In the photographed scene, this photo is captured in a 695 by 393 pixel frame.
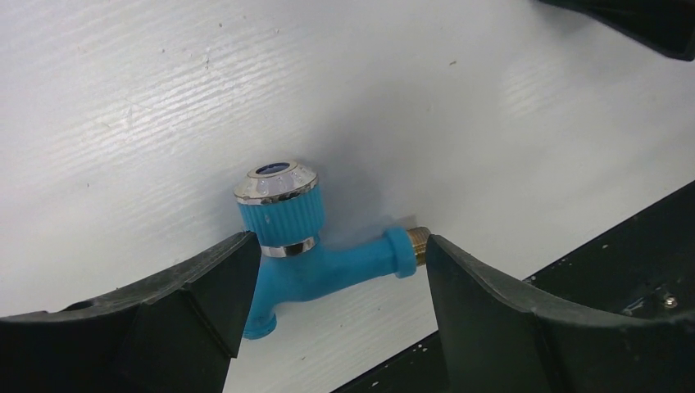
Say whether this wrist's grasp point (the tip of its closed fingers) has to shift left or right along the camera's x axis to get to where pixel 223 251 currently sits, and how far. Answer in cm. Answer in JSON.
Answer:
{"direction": "left", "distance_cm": 3.8}

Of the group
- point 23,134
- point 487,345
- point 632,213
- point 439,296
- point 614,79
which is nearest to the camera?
point 487,345

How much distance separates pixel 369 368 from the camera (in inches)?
8.69

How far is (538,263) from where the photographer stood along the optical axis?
0.231 meters

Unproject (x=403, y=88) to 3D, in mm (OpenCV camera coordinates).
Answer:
(27, -59, 188)

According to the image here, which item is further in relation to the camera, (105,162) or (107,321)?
(105,162)

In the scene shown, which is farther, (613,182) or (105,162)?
(613,182)

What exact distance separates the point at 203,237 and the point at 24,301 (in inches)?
3.53

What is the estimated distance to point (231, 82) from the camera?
17.0 cm

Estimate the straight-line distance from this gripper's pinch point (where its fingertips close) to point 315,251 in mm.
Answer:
27

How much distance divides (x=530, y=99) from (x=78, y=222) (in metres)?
0.249

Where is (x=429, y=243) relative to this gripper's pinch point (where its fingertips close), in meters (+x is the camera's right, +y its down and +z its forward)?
(0.036, 0.001, -0.004)

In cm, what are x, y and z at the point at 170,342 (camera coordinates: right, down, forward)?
(-4.1, 3.2, 8.0)

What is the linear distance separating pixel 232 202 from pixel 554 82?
195mm

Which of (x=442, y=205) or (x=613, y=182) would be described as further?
(x=613, y=182)

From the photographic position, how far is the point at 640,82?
220mm

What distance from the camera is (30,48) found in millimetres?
153

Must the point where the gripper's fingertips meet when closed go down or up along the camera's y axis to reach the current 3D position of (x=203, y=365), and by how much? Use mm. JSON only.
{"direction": "down", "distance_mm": 29}

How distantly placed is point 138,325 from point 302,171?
0.099m

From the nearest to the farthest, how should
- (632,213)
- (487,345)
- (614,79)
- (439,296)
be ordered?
(487,345) → (439,296) → (614,79) → (632,213)

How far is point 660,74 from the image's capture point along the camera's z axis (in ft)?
0.730

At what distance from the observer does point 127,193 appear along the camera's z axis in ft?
0.561

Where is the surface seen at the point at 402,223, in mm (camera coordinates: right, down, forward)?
(29, 13, 204)

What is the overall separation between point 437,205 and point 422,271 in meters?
0.042

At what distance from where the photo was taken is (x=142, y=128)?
16.7cm

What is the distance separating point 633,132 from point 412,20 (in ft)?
0.541

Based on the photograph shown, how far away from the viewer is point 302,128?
18.1 cm
